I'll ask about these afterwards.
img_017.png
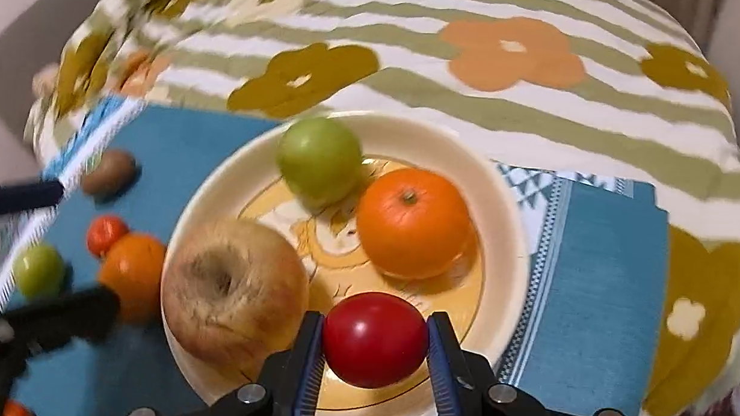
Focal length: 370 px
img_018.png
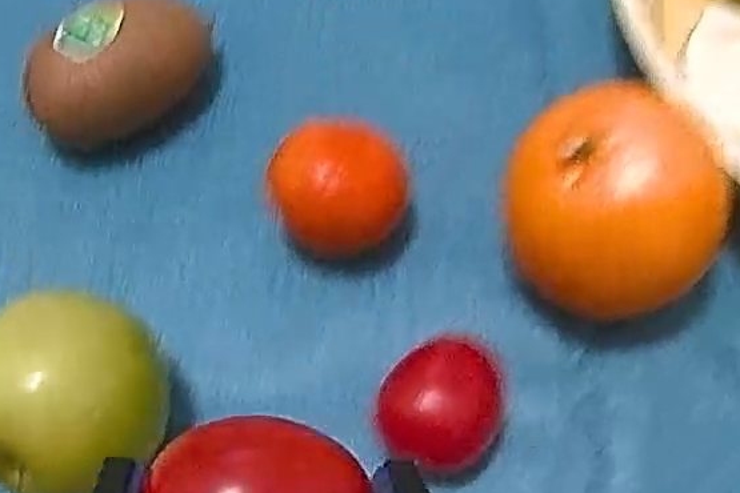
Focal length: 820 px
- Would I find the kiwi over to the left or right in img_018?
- left
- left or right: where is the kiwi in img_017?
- left
